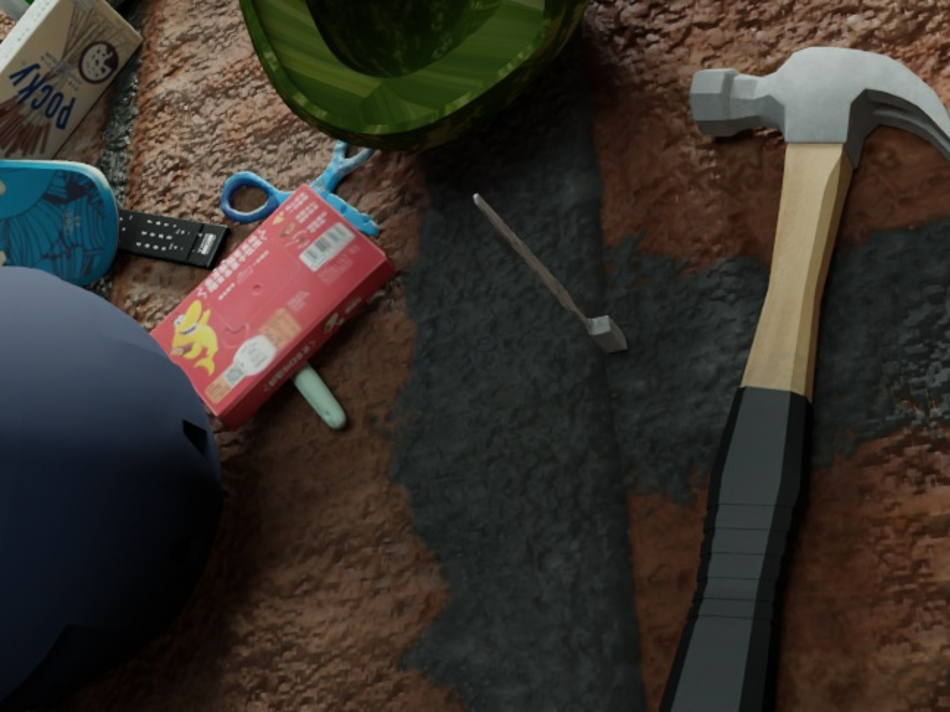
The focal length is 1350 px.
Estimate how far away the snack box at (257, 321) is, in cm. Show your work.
Edges: (352, 223), (191, 384)
Physical size across the view ≈ 13.3 cm
Size in pixels = √((352 - 191)² + (384 - 223)²) = 228 px
Distance from the camera = focal length × physical size / size in pixels = 1350 × 13.3 / 228 = 78.8 cm
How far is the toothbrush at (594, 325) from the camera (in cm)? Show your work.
Edges: (476, 193), (620, 353)
Physical size across the view ≈ 9.8 cm
Size in pixels = √((620 - 476)² + (353 - 193)²) = 215 px
Distance from the camera = focal length × physical size / size in pixels = 1350 × 9.8 / 215 = 61.5 cm
